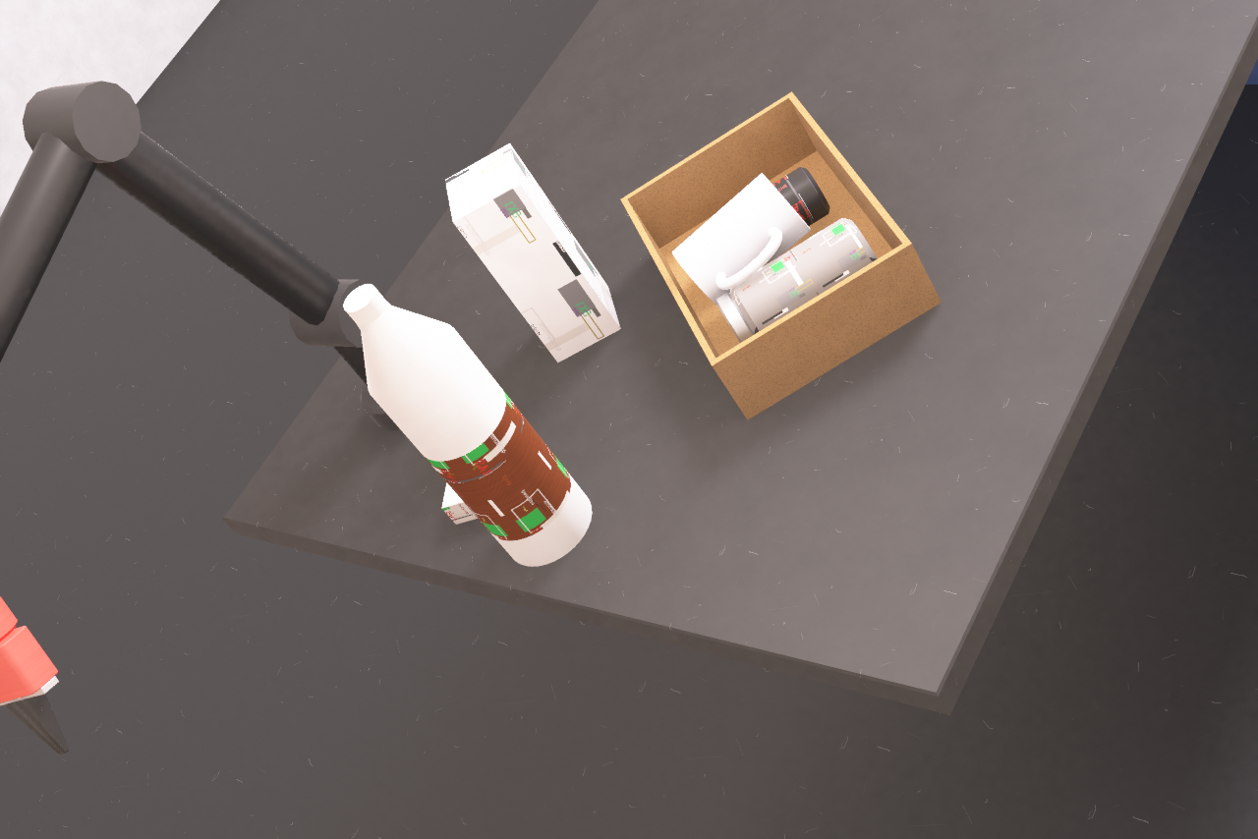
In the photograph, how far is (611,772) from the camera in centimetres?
236.0

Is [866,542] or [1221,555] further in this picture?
[1221,555]

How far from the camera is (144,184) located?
1.475 meters

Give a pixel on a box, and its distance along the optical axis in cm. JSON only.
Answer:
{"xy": [532, 252], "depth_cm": 160.1}

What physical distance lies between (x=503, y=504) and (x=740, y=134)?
1.557 feet

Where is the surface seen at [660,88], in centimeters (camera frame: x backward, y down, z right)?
(-193.4, -37.9, 3.7)

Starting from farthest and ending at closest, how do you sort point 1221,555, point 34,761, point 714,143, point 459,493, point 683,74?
1. point 34,761
2. point 1221,555
3. point 683,74
4. point 714,143
5. point 459,493

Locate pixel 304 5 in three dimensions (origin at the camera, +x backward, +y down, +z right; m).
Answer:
(-4.587, -1.126, -0.883)

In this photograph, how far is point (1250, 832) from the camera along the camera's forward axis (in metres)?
1.877

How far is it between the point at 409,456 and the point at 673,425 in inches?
12.18

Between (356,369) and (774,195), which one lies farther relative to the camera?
(356,369)

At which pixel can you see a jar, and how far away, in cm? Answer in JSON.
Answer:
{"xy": [795, 278], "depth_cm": 149.2}

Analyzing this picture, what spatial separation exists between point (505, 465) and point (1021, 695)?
0.972 m

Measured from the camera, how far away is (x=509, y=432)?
1425 mm

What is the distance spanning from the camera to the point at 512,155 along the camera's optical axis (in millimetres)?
1589

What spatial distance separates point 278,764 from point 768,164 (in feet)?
4.766

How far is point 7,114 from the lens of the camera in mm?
4390

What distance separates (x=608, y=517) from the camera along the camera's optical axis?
1511 millimetres

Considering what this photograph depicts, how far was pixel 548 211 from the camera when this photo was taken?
5.324 feet
